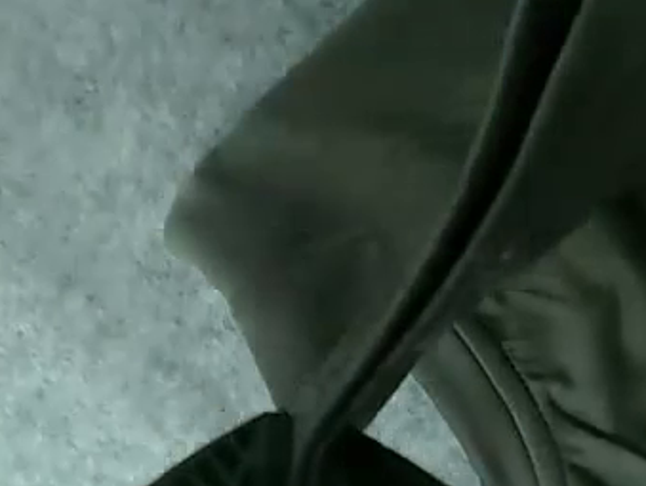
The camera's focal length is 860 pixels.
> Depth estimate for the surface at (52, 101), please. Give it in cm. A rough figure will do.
Roughly 29 centimeters.
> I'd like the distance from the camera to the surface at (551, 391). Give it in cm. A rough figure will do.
Close to 23 centimeters.
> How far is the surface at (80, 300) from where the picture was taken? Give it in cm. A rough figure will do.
It's 29 centimeters away.
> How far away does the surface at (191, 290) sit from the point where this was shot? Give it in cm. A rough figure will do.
Around 27 centimeters.
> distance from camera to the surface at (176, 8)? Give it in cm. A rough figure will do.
Approximately 27 centimeters.
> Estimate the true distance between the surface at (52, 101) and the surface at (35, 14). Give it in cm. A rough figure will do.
Looks like 3 centimeters.
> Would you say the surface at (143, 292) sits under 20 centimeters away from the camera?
No
